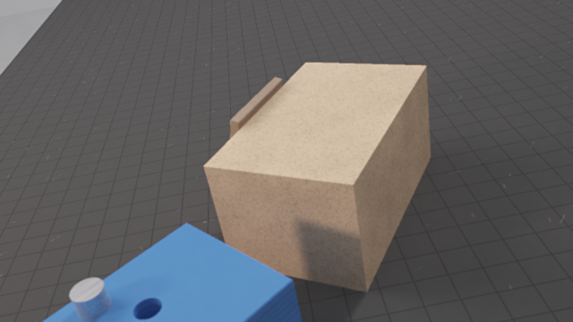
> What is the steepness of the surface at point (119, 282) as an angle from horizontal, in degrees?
0°
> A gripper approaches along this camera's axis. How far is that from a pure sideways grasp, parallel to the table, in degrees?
31°
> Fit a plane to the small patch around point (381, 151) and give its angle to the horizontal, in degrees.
90°
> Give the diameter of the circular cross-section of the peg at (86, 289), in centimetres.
1.4 cm
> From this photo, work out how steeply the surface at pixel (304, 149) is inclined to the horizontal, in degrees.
0°
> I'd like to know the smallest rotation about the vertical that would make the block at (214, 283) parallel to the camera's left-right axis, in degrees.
46°
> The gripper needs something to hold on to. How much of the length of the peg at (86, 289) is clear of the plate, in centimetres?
1.0 cm
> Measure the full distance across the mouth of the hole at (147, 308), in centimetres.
1.2 cm
